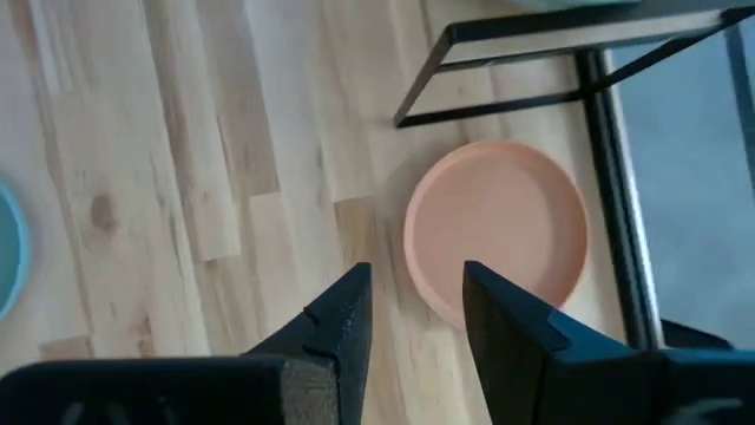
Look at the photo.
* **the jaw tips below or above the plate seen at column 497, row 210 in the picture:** below
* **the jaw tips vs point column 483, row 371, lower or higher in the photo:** higher
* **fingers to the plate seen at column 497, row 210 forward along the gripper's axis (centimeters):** 26
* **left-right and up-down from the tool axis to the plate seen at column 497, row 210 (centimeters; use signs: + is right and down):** [+10, +8]
